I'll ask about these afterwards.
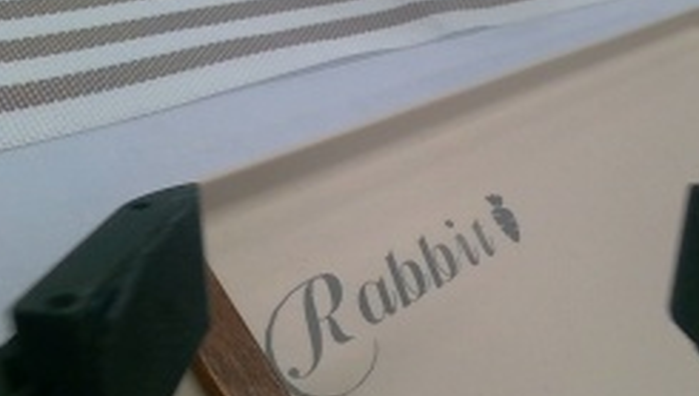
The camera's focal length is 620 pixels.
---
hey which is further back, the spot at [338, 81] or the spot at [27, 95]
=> The spot at [338, 81]
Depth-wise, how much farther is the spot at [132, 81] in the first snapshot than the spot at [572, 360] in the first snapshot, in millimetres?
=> 37 mm
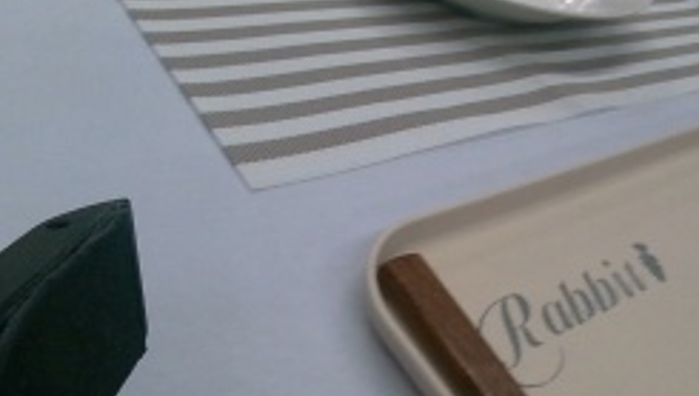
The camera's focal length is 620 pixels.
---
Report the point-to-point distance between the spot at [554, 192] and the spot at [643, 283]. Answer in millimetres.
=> 50 mm
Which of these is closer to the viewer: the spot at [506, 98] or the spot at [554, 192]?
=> The spot at [554, 192]
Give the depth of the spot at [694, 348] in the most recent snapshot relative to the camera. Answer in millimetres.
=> 210 mm
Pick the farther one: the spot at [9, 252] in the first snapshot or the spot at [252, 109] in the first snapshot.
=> The spot at [252, 109] in the first snapshot
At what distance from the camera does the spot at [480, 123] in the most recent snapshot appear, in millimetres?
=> 296 mm
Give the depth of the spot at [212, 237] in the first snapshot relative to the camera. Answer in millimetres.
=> 171 mm
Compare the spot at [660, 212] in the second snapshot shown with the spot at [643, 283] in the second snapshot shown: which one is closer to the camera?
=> The spot at [643, 283] in the second snapshot shown
